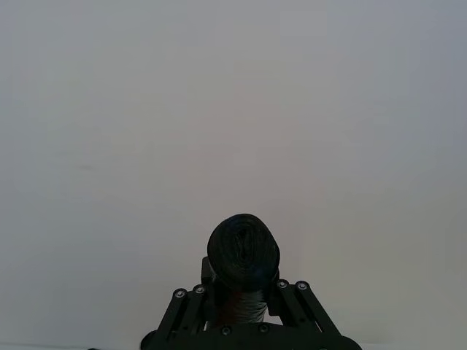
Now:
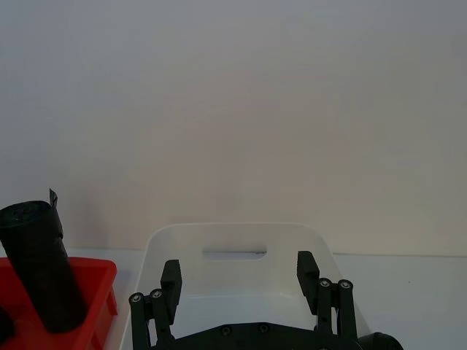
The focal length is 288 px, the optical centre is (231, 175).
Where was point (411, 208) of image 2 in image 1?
out of view
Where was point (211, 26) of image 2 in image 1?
[292, 186]
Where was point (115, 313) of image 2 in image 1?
out of view
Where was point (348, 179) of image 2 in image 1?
[430, 299]
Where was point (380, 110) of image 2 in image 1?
[451, 239]
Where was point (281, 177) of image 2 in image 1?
[361, 298]
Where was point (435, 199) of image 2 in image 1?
out of view
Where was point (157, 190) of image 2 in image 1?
hidden
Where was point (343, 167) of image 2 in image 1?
[422, 288]
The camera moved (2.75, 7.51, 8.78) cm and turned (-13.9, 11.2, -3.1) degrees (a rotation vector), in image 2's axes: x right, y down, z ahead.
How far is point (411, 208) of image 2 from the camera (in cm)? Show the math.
In image 1: out of view, so can't triangulate
Estimated depth ≈ 41.3 cm
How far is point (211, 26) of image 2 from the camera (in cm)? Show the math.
In image 1: (292, 186)
Lens distortion: small
Without the rotation = (292, 186) rotated by (13.9, -11.2, 3.1) degrees = (236, 117)
Shift in y = 117 − 26 = 91 px
Pixels from centre = 117 − 175 = -58 px
Depth = (focal length × move down − pixels from centre × move ahead) / shift = (288 × 7.51 − (-58) × 8.78) / 91 = (2162.88 − (-509.24)) / 91 = 2672.12 / 91 = 29.4 cm
